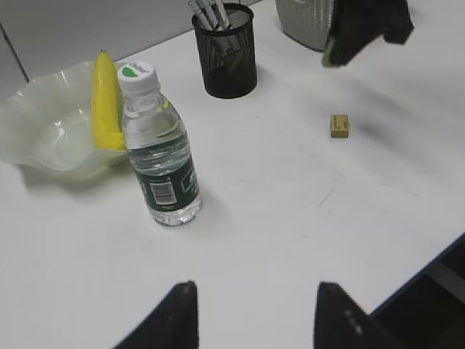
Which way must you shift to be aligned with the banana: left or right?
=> left
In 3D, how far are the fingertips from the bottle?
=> 11.5 inches
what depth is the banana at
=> 20.5 inches
